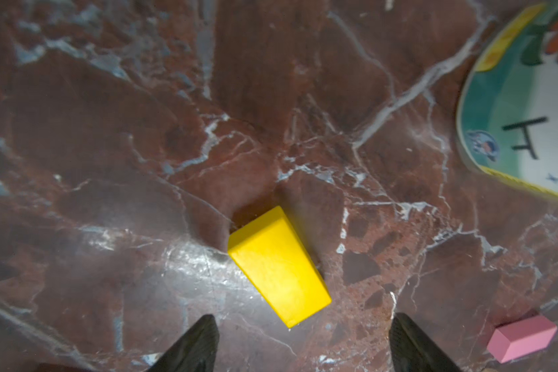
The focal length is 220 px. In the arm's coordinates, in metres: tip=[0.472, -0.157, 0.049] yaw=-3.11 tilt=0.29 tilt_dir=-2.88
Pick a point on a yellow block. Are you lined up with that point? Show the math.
Yellow block: at (278, 266)
Where the gripper would land: (292, 288)
Error right in the picture ≈ -0.007 m
Error up in the picture ≈ 0.014 m
Picture right, in the arm's axes = (cos(yaw), sin(yaw)) = (cos(-3.11), sin(-3.11)) = (-1.000, -0.032)
Picture up, in the arm's axes = (-sin(yaw), cos(yaw)) = (0.032, -1.000)
Move = error right · picture right + error up · picture up = -0.007 · (-1.000, -0.032) + 0.014 · (0.032, -1.000) = (0.007, -0.014) m
Target = tip + move = (0.472, -0.157) + (0.007, -0.014) = (0.479, -0.171) m
Distance to move = √(0.007² + (-0.014)²) = 0.016 m
Lined up (within 0.02 m)? 0.016 < 0.02, so yes
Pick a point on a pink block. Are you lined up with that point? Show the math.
Pink block: at (520, 337)
Where the gripper would land: (292, 288)
Error right in the picture ≈ 0.217 m
Error up in the picture ≈ -0.111 m
Picture right, in the arm's axes = (cos(yaw), sin(yaw)) = (cos(-3.11), sin(-3.11)) = (-1.000, -0.032)
Picture up, in the arm's axes = (-sin(yaw), cos(yaw)) = (0.032, -1.000)
Move = error right · picture right + error up · picture up = 0.217 · (-1.000, -0.032) + (-0.111) · (0.032, -1.000) = (-0.221, 0.104) m
Target = tip + move = (0.472, -0.157) + (-0.221, 0.104) = (0.251, -0.053) m
Distance to move = √((-0.221)² + 0.104²) = 0.244 m
Lined up (within 0.02 m)? 0.244 ≥ 0.02, so no
